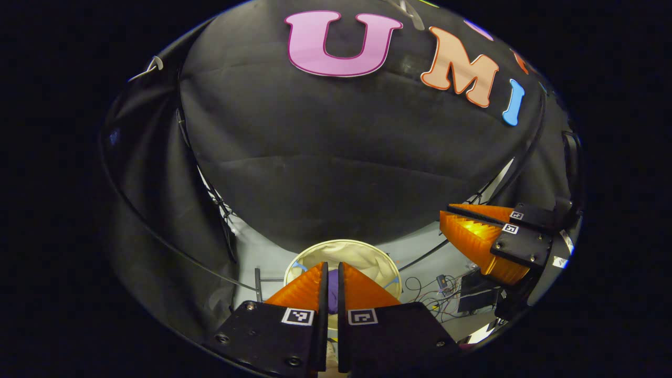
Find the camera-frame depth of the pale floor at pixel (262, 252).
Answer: 0.801 meters
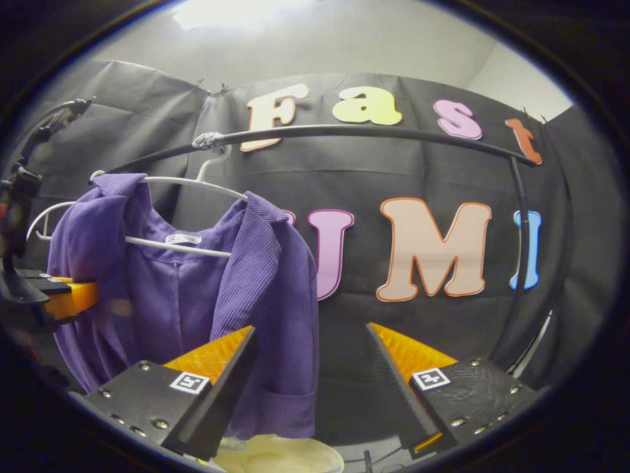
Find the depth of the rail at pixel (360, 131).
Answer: 0.242 meters
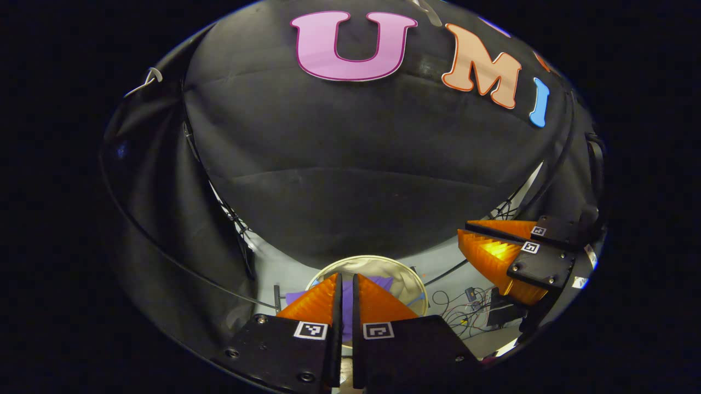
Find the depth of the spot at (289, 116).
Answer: 0.371 meters
